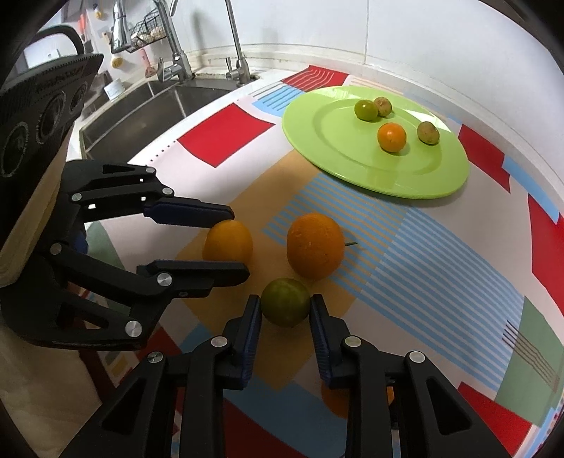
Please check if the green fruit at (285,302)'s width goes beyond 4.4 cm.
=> No.
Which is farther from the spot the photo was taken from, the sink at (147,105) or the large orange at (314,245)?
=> The sink.
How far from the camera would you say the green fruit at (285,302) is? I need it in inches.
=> 4.2 in.
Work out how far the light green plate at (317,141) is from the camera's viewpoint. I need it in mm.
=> 194 mm.
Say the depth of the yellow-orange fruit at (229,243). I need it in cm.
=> 12.5 cm.
